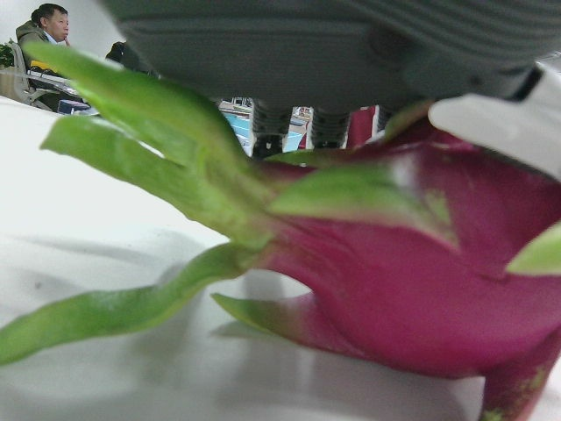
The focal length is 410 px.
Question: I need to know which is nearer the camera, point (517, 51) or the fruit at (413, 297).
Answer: Point (517, 51)

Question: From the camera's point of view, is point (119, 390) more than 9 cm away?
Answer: Yes

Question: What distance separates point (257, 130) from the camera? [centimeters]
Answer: Roughly 15.3 cm

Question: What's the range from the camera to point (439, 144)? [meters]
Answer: Roughly 0.099 m

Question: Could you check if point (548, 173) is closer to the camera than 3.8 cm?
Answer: No

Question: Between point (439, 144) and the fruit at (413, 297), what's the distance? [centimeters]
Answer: Roughly 4.3 cm

